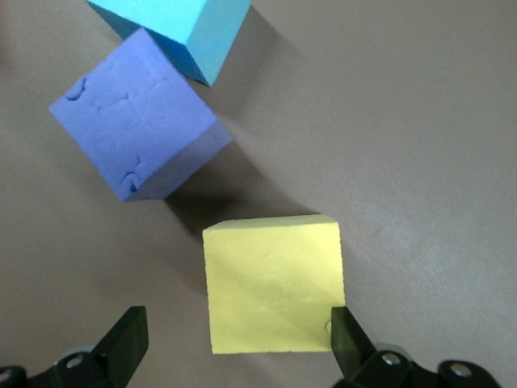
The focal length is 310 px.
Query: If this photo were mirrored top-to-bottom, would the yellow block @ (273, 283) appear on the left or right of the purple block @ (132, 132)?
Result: Right.
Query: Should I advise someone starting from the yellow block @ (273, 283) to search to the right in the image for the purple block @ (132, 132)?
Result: No.
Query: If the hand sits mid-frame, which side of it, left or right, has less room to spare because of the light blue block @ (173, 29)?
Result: Left.
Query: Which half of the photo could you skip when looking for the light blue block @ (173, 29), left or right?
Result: Right.
